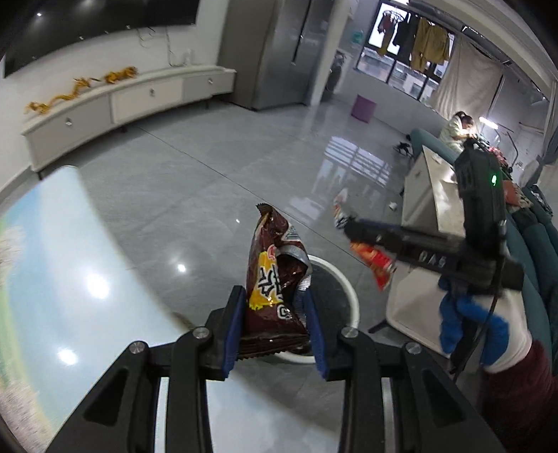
(1) distance from the grey tiled floor at 207,165 to the round white-rimmed trash bin at 350,290? Use a full sentence.
Solution: The direct distance between the grey tiled floor at 207,165 and the round white-rimmed trash bin at 350,290 works out to 38.4 in.
(2) How far is the grey tiled floor at 207,165 from me, looking through this camera? Use a full sentence.
Solution: The grey tiled floor at 207,165 appears at a camera distance of 44.0 in.
(3) Along the viewing direction, how far away is the round white-rimmed trash bin at 350,290? Use a full sentence.
Solution: From the lens, the round white-rimmed trash bin at 350,290 is about 18.5 in away.
(4) If you measured from the camera, would the crumpled dark brown snack bag at 275,283 or pixel 456,224 be closer? Use a full sentence.
Solution: Comparing how far the crumpled dark brown snack bag at 275,283 and pixel 456,224 are from the camera, the nearer is the crumpled dark brown snack bag at 275,283.
(5) Tell me how far into the scene pixel 443,116 sits, measured from the camera. Use a full sentence.
Solution: The camera is separated from pixel 443,116 by 99.3 in.
(6) Between pixel 179,160 and pixel 424,240, which is at greater depth? Use a full sentence.
Solution: Of the two, pixel 179,160 and pixel 424,240, the farther is pixel 179,160.
(7) Please report the distance between the lens and pixel 252,271. Use a full sentence.
Solution: The depth of pixel 252,271 is 4.6 in.
(8) Range to pixel 335,303? Use a full sentence.
Solution: Measured from the camera, pixel 335,303 is 19.6 in away.
